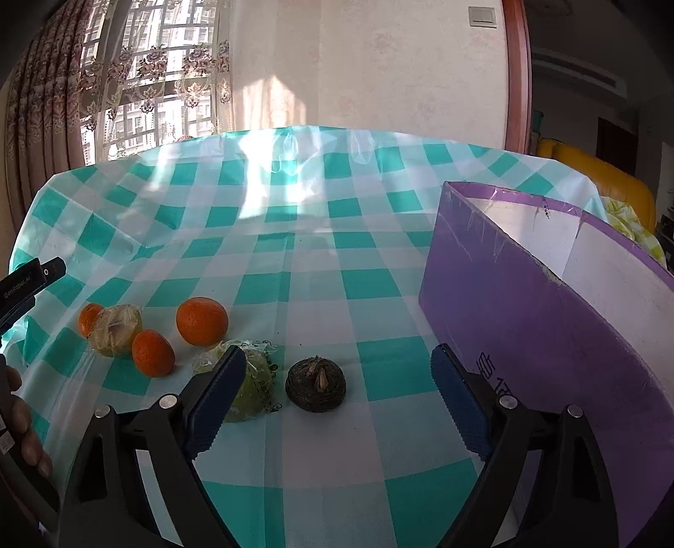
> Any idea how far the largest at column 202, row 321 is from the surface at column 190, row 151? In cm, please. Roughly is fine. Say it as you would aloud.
forty-eight centimetres
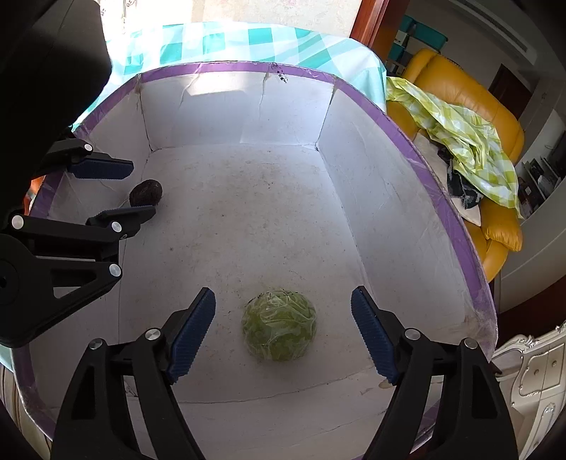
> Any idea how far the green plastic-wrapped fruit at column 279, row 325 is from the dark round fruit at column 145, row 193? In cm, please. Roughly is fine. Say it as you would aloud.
seventeen centimetres
